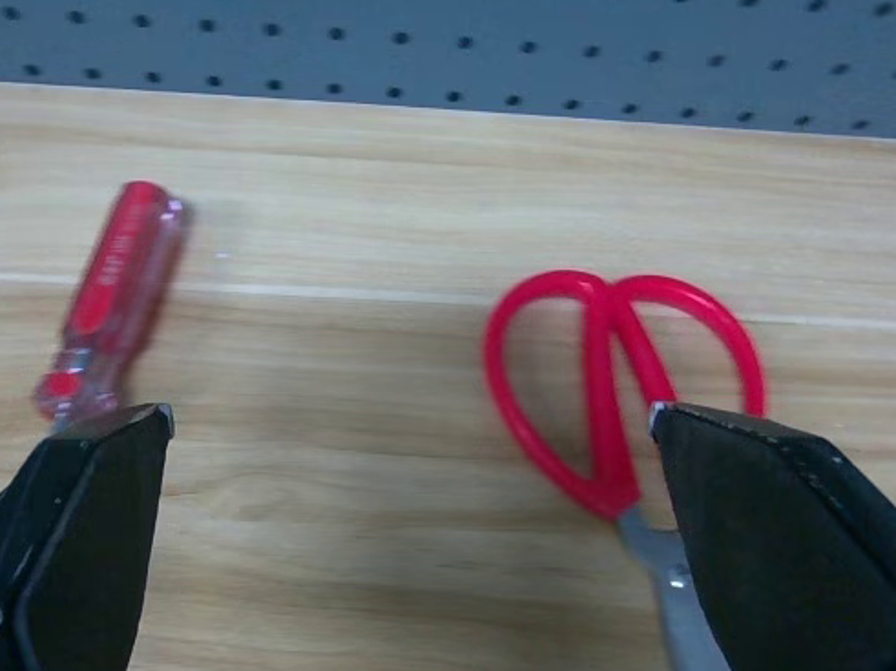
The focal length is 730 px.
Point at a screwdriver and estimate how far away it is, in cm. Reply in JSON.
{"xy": [139, 248], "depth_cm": 23.6}
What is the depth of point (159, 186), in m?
0.249
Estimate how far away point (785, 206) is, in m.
0.265
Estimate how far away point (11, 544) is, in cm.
6.6
